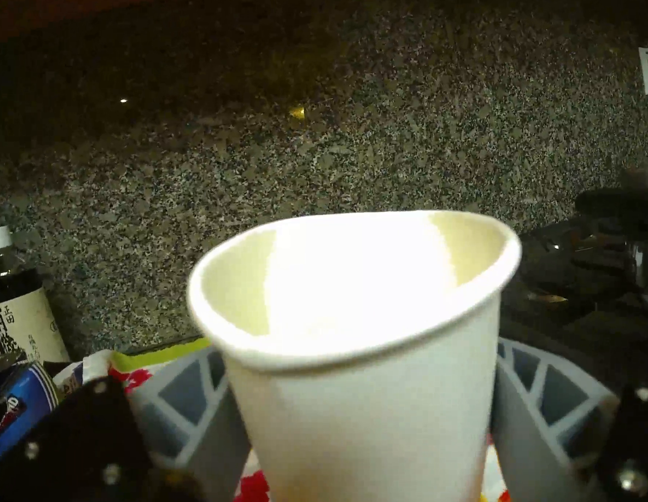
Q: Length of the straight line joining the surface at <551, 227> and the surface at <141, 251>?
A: Estimated: 0.623 m.
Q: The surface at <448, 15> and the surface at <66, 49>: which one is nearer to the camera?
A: The surface at <66, 49>, I think.
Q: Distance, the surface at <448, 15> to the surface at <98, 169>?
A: Close to 0.564 m.
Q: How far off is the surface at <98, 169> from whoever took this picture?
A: Maybe 0.451 m.
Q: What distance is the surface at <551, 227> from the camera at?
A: Roughly 0.534 m from the viewpoint.
